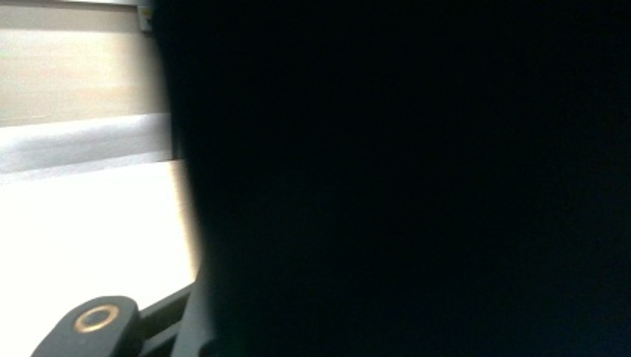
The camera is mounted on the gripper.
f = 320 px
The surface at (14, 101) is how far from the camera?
45.6 inches.

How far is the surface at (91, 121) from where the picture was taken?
52.4 inches.

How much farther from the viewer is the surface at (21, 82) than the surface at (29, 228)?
33.1 inches.

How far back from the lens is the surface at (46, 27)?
43.6 inches.

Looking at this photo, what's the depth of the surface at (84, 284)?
10.3 inches.

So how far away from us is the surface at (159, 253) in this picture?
11.7 inches.

